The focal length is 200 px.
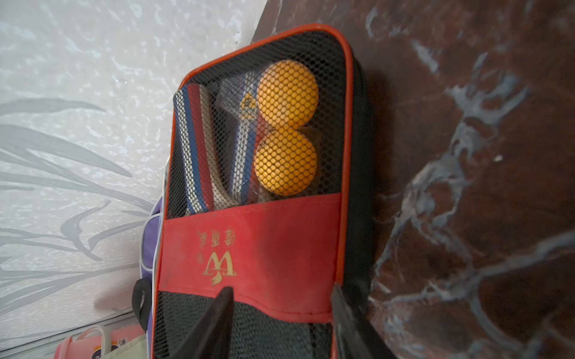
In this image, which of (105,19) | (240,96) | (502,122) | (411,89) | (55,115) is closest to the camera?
(502,122)

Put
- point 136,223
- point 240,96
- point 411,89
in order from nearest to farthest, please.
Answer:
point 411,89, point 240,96, point 136,223

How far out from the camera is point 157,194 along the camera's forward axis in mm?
380

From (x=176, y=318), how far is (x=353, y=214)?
17.5cm

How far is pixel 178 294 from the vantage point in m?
0.17

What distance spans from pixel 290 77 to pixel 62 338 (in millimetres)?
1015

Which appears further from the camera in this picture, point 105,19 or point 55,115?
point 55,115

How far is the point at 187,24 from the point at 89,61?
0.11 metres

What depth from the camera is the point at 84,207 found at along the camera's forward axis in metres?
0.34

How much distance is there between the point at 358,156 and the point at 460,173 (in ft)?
0.14

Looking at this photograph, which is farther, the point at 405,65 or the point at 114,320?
the point at 114,320

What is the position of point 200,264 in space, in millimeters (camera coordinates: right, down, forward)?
(-62, 60, 154)

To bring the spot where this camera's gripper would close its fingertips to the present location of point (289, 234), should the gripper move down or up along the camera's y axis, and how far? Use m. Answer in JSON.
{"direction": "up", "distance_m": 0.024}

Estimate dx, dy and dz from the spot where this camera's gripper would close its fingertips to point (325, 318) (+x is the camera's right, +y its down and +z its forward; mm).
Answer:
(20, 12, 2)

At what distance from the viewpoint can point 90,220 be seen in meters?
0.36

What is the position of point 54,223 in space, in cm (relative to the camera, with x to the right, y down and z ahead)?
(-37.8, 6.7, 33.5)

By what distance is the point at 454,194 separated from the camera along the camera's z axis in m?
0.09

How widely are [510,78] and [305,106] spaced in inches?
3.26

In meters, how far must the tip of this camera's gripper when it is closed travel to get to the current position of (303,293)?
0.01

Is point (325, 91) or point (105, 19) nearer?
point (325, 91)

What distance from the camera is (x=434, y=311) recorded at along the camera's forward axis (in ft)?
0.30

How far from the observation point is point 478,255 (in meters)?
0.08

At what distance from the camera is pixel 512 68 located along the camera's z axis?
7.6cm

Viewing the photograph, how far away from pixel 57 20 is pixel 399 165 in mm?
300

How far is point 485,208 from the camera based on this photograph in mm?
80

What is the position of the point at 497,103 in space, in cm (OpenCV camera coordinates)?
(8.5, -2.8, 7.9)

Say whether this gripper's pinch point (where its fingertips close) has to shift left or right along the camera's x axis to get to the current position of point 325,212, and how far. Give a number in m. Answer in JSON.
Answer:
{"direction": "right", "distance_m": 0.021}
